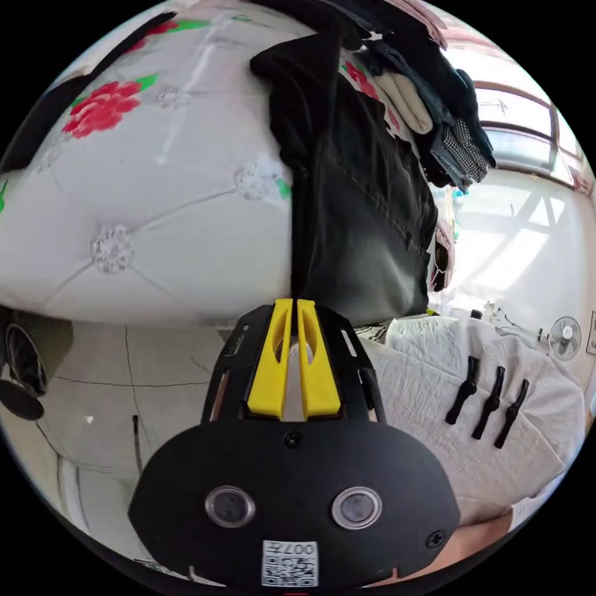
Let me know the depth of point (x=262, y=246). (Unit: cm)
~16.3 centimeters
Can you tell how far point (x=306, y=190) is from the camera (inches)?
~6.9 inches
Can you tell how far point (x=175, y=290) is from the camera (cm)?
~12.3 centimeters
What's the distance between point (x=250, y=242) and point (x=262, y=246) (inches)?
~0.5 inches
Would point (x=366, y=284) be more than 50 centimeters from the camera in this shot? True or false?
false
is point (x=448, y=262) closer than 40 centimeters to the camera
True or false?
false
